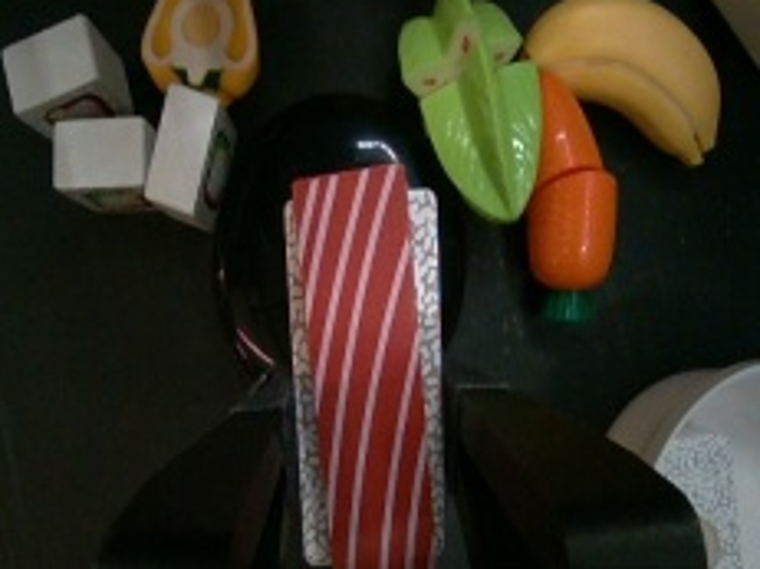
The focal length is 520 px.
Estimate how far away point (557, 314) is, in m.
0.225
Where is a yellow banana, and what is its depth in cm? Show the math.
Location: (633, 60)
Edge pixels: (551, 10), (719, 113)
Size in the image = sqrt((719 - 551)^2 + (113 - 10)^2) = 197 px
Physical size ≈ 8.2 cm
Distance = focal length * physical size / size in the image = 520 * 8.2 / 197 = 21.6 cm
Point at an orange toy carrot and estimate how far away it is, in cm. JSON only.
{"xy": [574, 222], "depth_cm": 20.9}
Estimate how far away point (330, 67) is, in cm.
24.6
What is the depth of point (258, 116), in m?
0.246
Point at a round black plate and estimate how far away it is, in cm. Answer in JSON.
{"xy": [340, 152], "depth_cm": 23.0}
